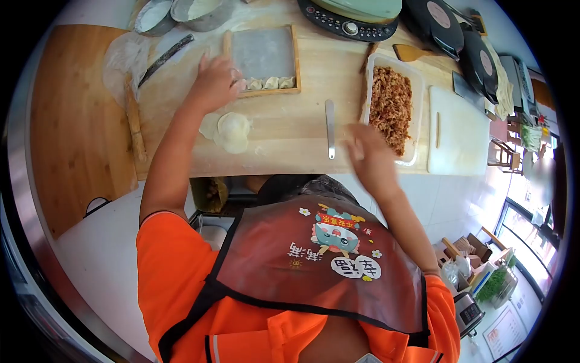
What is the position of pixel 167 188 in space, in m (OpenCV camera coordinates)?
(-0.210, -0.004, 0.293)

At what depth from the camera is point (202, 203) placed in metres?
1.116

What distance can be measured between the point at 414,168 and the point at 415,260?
32.6 centimetres

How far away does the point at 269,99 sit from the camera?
431mm

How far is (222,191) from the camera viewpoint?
1.066m

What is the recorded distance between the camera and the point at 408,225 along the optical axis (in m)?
0.269

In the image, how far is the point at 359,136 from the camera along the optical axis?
0.305 meters

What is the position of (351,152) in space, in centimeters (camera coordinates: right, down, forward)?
(12.4, -6.8, 31.3)

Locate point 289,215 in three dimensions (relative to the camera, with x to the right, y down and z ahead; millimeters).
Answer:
(10, 36, 268)

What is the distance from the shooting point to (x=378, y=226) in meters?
0.292

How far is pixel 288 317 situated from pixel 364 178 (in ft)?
0.817

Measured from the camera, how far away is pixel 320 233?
0.260 meters

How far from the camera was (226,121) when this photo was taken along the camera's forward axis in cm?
45.0

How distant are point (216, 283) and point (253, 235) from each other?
3.12 inches

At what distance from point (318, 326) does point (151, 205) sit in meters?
0.328

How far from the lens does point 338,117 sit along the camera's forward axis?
1.444ft
